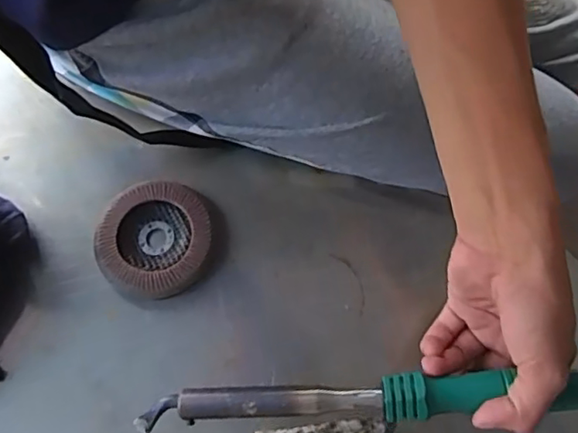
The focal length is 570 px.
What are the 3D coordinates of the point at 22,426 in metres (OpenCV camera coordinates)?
(-0.189, 0.148, 0.415)

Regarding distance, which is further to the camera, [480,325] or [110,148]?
[110,148]

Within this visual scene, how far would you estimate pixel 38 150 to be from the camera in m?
0.481

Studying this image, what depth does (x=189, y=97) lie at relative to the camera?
0.402 m

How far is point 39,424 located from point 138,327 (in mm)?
94

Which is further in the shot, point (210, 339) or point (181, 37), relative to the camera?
point (210, 339)

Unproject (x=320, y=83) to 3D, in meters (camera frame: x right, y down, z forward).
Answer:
(0.021, -0.089, 0.379)

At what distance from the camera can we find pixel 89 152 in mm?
482

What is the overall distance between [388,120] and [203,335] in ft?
0.676

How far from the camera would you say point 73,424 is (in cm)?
41.5

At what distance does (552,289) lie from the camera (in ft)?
0.974

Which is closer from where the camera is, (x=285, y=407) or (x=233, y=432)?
(x=285, y=407)

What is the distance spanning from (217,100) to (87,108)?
0.106m

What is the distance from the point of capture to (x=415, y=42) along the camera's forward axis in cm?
30.7

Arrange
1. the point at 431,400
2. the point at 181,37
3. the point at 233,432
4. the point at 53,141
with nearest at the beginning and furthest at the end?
the point at 431,400
the point at 181,37
the point at 233,432
the point at 53,141

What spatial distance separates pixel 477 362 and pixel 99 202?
31.0 cm

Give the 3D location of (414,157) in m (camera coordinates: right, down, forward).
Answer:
(0.088, -0.042, 0.403)

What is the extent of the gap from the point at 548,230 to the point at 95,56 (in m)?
0.323

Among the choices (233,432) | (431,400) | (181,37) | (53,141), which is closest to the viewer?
(431,400)

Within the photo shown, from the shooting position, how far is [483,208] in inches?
12.21

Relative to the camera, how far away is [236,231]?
45.4 centimetres

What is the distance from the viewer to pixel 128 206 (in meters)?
0.456

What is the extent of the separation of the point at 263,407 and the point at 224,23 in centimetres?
23.7
